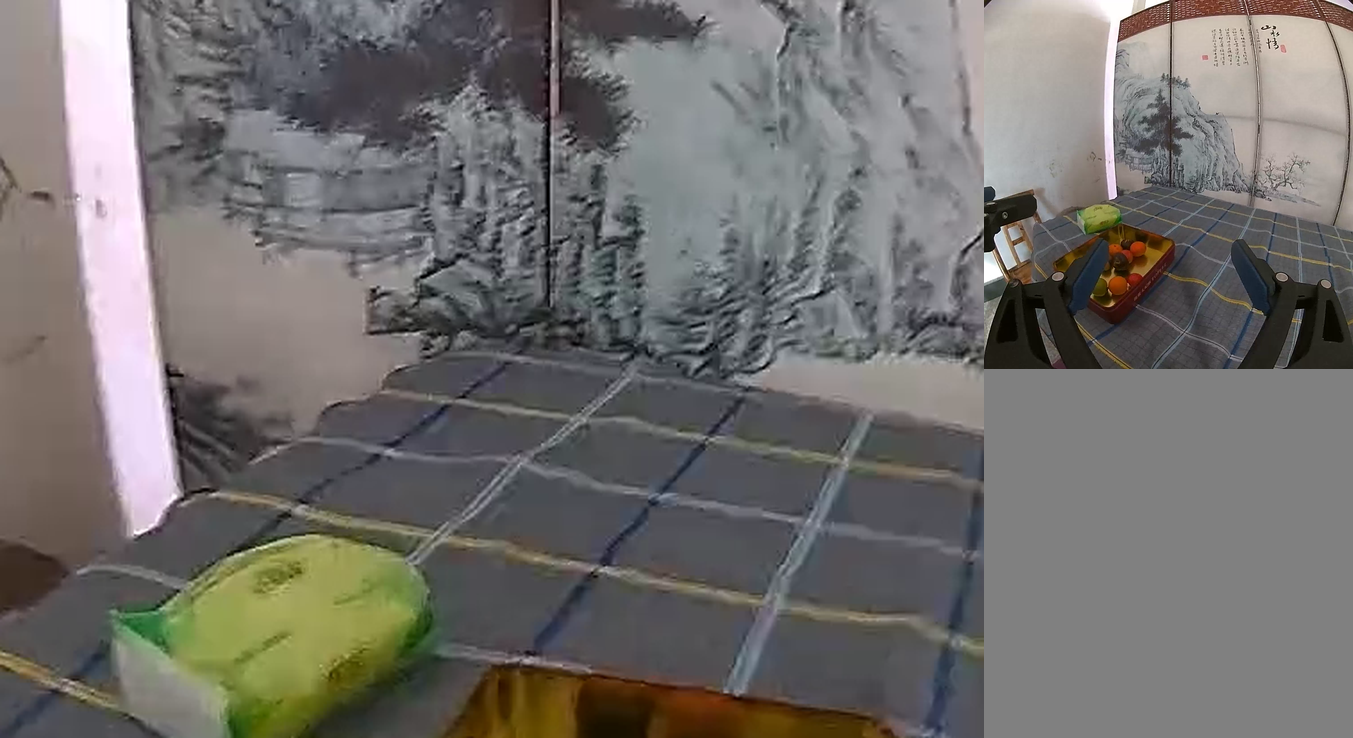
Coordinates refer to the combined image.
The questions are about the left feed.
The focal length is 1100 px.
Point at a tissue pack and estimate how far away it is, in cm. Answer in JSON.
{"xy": [272, 647], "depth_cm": 46.5}
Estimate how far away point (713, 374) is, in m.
1.037
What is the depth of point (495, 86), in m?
0.975
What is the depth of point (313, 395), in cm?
118.5
